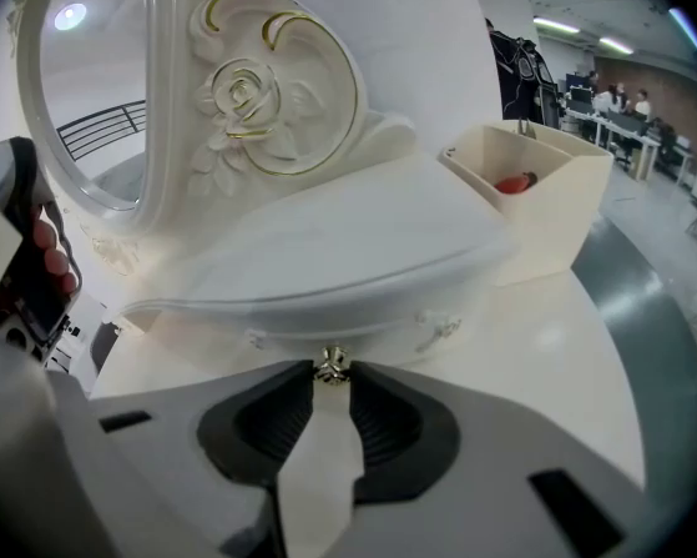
Which is the more distant of the surface at (331, 175) and the surface at (195, 230)?
The surface at (195, 230)
I want to know how far the surface at (268, 110) is from the camera.
10.6 cm
Which of these is closer to the viewer: the surface at (186, 209) or the surface at (217, 140)?
The surface at (217, 140)
Report the depth value at the surface at (263, 124).
11.4 cm
